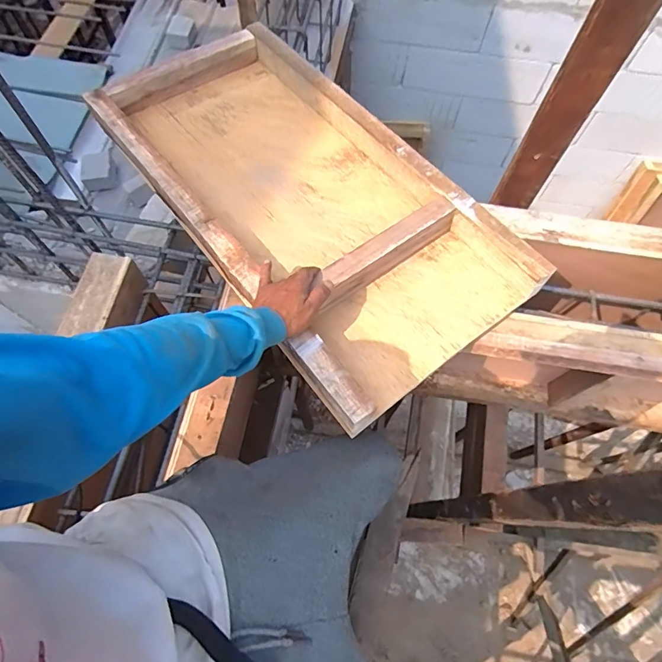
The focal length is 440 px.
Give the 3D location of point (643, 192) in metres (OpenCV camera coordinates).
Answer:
(1.527, -0.679, 2.171)

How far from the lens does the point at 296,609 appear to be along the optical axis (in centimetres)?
50.9

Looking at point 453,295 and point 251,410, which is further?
point 251,410

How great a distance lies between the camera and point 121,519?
1.653 feet

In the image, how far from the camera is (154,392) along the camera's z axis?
16.74 inches

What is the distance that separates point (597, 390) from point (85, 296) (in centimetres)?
89.9

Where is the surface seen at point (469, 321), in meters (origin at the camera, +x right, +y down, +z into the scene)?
(0.219, -0.015, 0.701)

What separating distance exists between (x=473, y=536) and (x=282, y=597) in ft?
1.951

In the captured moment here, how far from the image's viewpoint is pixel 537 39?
1720 millimetres

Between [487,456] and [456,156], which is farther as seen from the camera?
[456,156]

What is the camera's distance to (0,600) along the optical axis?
0.883 feet

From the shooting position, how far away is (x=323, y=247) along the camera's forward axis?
0.754 m

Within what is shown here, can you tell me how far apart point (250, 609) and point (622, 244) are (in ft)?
2.704

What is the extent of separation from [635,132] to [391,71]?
1154 mm

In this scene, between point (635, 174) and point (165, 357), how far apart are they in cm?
251.6

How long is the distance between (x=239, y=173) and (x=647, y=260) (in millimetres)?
761

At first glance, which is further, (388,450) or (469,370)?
(469,370)

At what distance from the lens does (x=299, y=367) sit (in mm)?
631

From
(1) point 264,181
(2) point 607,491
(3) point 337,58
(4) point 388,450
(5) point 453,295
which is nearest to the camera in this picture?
(2) point 607,491

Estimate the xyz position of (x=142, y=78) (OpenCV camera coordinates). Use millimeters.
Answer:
(-357, -478, 841)

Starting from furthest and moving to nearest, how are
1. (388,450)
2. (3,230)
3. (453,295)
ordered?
(3,230), (453,295), (388,450)

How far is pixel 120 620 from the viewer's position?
37.8cm

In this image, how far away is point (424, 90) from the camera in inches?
77.91
